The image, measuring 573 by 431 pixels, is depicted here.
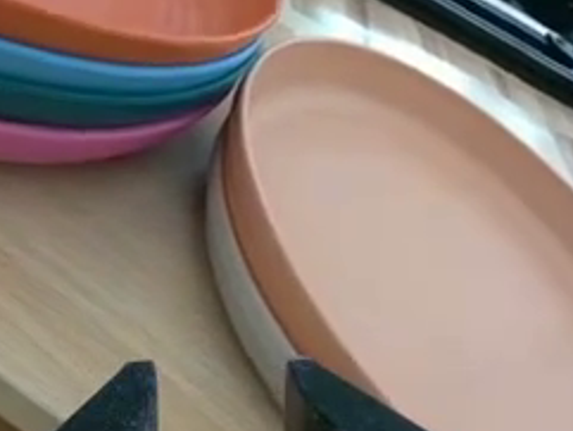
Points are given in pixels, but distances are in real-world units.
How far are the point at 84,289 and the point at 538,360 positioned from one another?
15.9 cm

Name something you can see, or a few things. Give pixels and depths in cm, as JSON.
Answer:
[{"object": "peach plate", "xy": [474, 301], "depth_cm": 26.9}]

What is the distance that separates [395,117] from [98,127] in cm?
15.1

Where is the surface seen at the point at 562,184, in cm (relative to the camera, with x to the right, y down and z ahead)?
(10.1, -1.1, 30.9)

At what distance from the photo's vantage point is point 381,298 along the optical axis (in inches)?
9.43

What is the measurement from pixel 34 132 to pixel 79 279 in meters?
0.04

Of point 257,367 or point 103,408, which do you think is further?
point 257,367

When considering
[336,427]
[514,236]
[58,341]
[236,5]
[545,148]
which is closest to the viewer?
[336,427]

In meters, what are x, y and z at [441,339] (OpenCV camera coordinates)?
(0.046, 0.038, 0.245)

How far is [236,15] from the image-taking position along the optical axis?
240 millimetres

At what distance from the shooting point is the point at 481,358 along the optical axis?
0.25 metres

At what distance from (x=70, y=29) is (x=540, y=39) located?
0.60 m

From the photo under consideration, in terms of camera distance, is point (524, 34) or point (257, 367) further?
point (524, 34)

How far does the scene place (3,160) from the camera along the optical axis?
17.4 centimetres

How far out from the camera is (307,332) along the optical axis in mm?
171

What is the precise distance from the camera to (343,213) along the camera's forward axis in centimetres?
25.9

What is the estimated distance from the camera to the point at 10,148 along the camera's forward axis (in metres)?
0.17

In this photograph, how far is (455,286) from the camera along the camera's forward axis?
0.880ft
